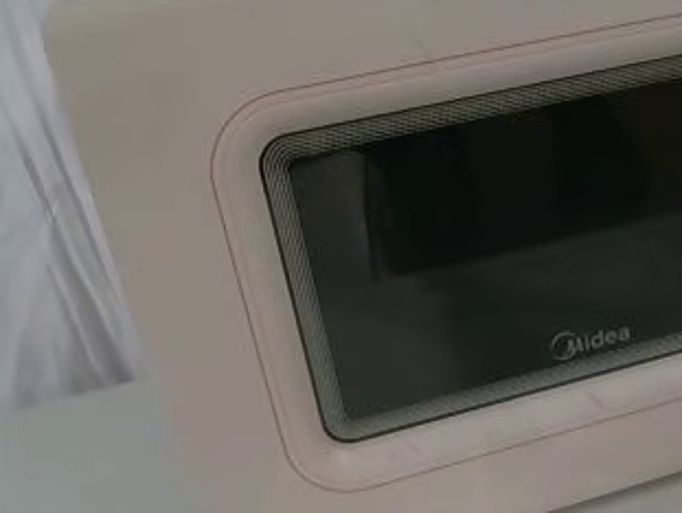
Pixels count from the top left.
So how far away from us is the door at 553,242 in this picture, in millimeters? Depth: 327 millimeters.
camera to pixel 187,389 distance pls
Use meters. Maybe 0.314 meters.
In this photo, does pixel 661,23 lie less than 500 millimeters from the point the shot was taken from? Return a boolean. true
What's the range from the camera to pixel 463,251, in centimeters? About 32.2 centimeters.
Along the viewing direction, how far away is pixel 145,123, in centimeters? 28.2 centimeters from the camera.
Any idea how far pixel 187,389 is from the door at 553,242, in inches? About 5.7 inches.
